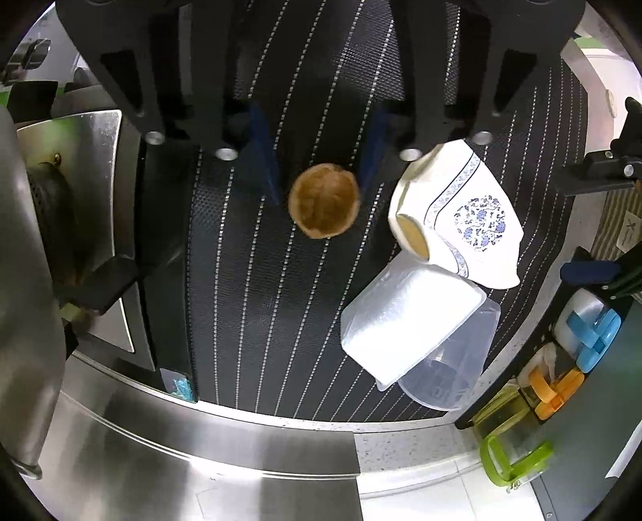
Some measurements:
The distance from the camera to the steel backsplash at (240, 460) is 17.8 cm.
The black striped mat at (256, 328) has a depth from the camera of 16.7 cm.
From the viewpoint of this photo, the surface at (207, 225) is 13.4 cm away.
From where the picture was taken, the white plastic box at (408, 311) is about 11.2 cm away.
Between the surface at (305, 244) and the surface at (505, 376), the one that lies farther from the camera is the surface at (505, 376).
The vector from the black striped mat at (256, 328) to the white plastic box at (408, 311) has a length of 10.6 cm.
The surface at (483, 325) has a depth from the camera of 13.1 cm.
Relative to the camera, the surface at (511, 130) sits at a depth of 11.6 cm.
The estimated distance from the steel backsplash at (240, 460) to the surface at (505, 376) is 33.1 cm.
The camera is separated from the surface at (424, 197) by 12.3 cm.
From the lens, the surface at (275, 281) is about 15.2 cm away.
